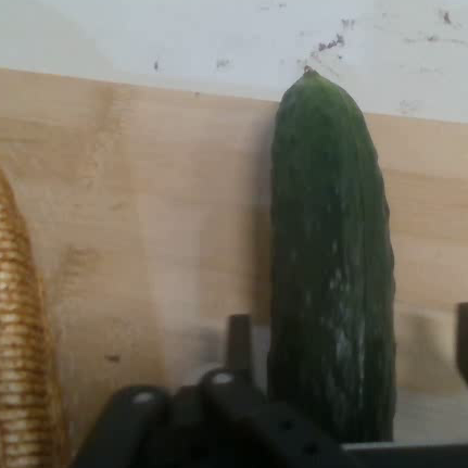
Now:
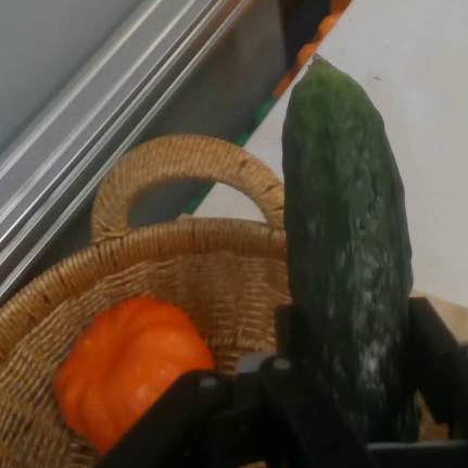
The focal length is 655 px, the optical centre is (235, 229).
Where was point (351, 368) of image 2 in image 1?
moved
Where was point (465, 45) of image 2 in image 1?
out of view
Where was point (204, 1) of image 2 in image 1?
out of view
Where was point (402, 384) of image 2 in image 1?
moved
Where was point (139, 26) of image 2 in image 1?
out of view
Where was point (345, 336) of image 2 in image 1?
moved
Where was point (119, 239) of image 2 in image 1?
out of view
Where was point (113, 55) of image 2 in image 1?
out of view
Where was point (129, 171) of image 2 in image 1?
out of view
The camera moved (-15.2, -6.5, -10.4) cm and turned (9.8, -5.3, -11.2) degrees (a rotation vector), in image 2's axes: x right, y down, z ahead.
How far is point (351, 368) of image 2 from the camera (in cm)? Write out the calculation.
In image 1: it moved, so can't triangulate
Estimated depth ≈ 15.7 cm
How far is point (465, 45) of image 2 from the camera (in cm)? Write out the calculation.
In image 1: out of view, so can't triangulate
Estimated depth ≈ 52.0 cm
